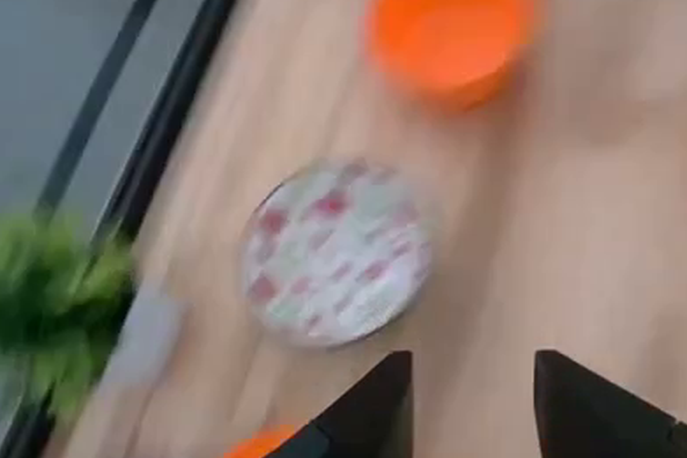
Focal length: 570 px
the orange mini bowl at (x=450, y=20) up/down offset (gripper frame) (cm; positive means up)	9
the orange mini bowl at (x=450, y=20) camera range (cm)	42
